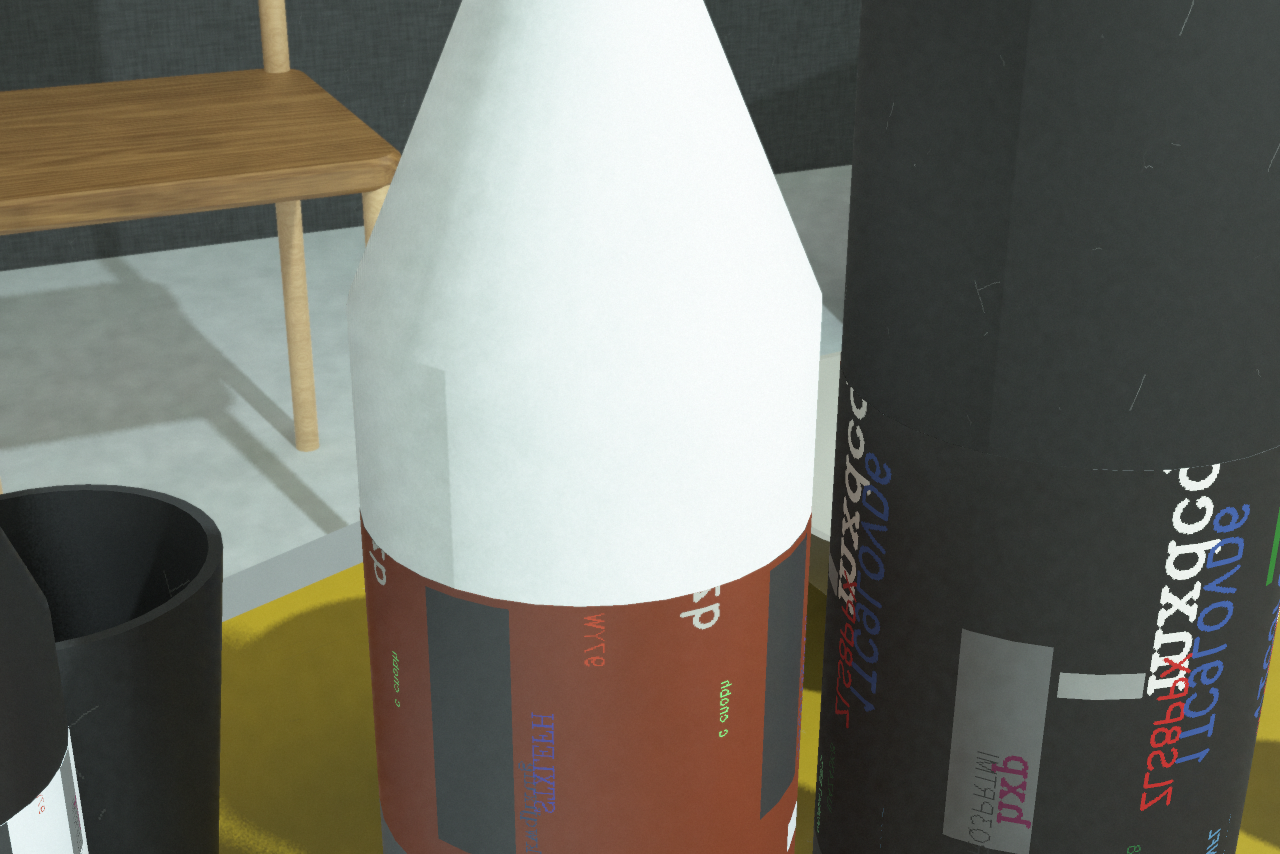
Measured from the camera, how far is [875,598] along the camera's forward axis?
32.6cm

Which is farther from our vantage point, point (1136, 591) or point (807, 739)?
point (807, 739)

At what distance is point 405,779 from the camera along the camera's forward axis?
289mm

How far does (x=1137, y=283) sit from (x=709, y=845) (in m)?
0.114

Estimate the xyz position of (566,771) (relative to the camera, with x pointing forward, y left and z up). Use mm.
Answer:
(271, 12, -54)

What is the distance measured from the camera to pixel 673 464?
9.92 inches

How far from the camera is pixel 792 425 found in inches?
10.48

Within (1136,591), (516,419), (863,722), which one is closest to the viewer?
(516,419)

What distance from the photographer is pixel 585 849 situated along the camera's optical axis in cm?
27.7

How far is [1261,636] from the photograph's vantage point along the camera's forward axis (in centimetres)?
32.1

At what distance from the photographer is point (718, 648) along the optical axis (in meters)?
0.269

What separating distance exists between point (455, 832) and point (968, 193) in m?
0.134

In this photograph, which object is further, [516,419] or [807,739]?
[807,739]

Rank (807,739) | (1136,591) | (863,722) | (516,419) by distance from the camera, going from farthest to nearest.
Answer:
(807,739), (863,722), (1136,591), (516,419)

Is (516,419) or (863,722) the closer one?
(516,419)

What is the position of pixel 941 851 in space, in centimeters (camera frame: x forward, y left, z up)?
(33.2, -5.8, -8.1)

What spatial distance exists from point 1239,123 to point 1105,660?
97 mm

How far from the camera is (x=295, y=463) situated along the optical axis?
81.26 inches

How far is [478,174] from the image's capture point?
0.811 ft

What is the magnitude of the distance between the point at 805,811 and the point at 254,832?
0.144 m

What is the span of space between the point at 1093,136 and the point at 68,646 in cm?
21.0

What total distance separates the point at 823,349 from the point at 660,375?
85.75 inches

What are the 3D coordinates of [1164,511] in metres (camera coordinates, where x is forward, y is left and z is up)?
(0.294, -0.089, -0.014)
